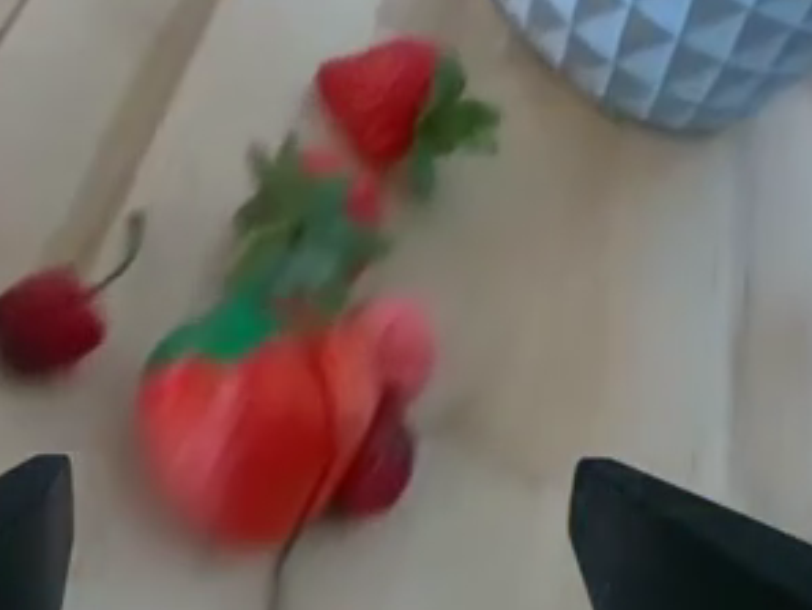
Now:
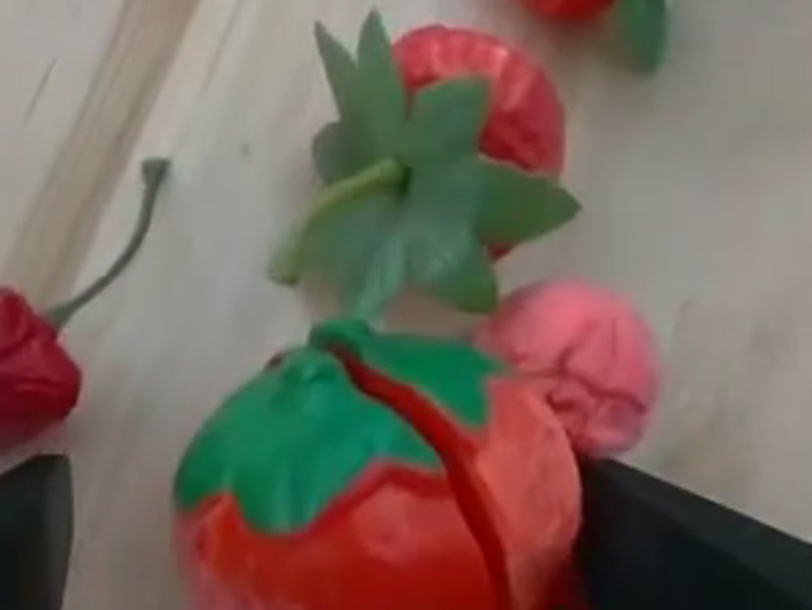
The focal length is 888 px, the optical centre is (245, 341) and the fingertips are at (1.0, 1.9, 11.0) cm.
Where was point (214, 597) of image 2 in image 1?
[169, 424]
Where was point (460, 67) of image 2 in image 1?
[338, 165]
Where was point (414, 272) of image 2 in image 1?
[308, 280]
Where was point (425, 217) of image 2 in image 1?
[310, 250]
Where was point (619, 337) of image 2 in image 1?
[412, 327]
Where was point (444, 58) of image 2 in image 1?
[329, 160]
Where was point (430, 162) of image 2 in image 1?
[318, 219]
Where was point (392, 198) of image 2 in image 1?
[288, 243]
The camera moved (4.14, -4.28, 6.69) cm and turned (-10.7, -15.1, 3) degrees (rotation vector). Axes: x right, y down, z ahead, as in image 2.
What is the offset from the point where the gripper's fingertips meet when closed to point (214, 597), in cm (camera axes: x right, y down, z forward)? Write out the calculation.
In image 1: (169, 424)
Lens distortion: small
Corrected for the turn = (169, 424) rotated by (10.7, 15.1, -3) degrees = (406, 254)
Shift in y = 254 − 597 = -343 px
Pixels from centre = 254 − 341 = -87 px
Depth = (focal length × move down − pixels from centre × move ahead) ÷ shift = (888 × (-4.28) − (-87) × 6.69) ÷ (-343) = (-3800.64 − (-582.03)) ÷ (-343) = -3218.61 ÷ (-343) = 9.4 cm
Right of the camera = (x − centre x) × depth ÷ focal length = (214 − 245) × 9.4 ÷ 888 = -0.3 cm
Down from the camera = (y − centre y) × depth ÷ focal length = (597 − 341) × 9.4 ÷ 888 = 2.7 cm
From the fingertips = (right, down, depth) − fingertips = (-0.3, 2.7, 9.4) − (1.0, 1.9, 11.0) = (-1.3, 0.8, -1.6) cm
Would closing now pinch that exact spot? yes
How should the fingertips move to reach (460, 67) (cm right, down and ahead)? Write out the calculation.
In image 1: (338, 165)
Lens distortion: small
Corrected for the turn = (338, 165) rotated by (10.7, 15.1, -3) degrees = (586, -48)
Shift in x = 586 − 460 = 126 px
Pixels from centre = 586 − 245 = 341 px
Depth = (focal length × move right − pixels from centre × move ahead) ÷ shift = (888 × 4.14 − 341 × 6.69) ÷ 126 = (3676.32 − 2281.29) ÷ 126 = 1395.03 ÷ 126 = 11.1 cm
Right of the camera = (x − centre x) × depth ÷ focal length = (460 − 245) × 11.1 ÷ 888 = 2.7 cm
Down from the camera = (y − centre y) × depth ÷ focal length = (67 − 341) × 11.1 ÷ 888 = -3.4 cm
From the fingertips = (right, down, depth) − fingertips = (2.7, -3.4, 11.1) − (1.0, 1.9, 11.0) = (1.7, -5.3, 0.1) cm
Would closing now pinch that exact spot? no
